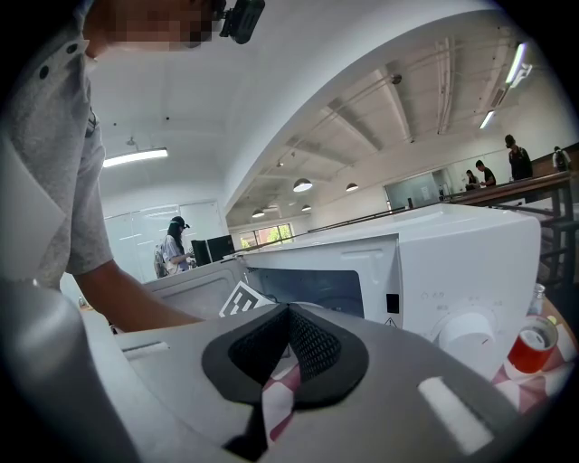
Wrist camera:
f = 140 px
Pixel (x=229, y=175) sits 2.68 meters from the camera.
Of the pair pixel (x=385, y=163) and pixel (x=190, y=220), the one farther out is pixel (x=385, y=163).
The distance from the camera to pixel (x=319, y=174) comes out to 5.46 meters.
